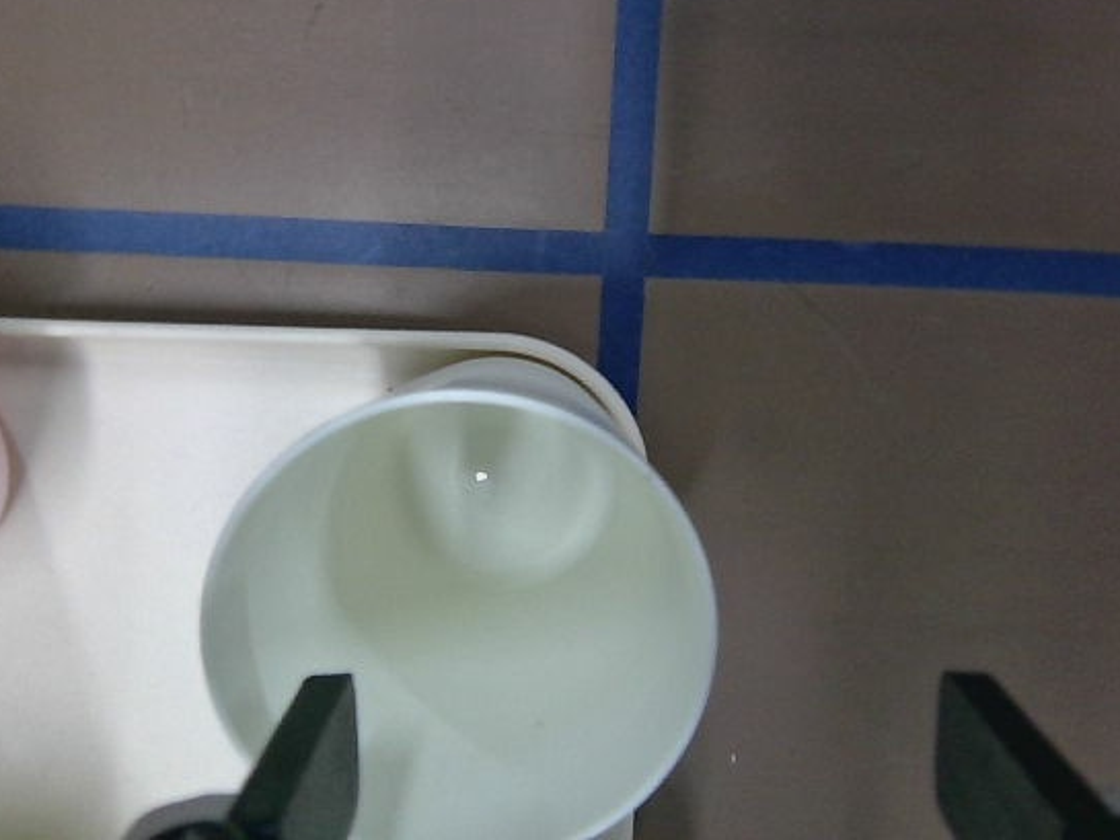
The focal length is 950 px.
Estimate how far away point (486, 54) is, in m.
0.208
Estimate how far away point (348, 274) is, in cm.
21.6
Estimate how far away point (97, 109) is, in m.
0.210
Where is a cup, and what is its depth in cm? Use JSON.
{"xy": [465, 543], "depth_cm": 22.5}
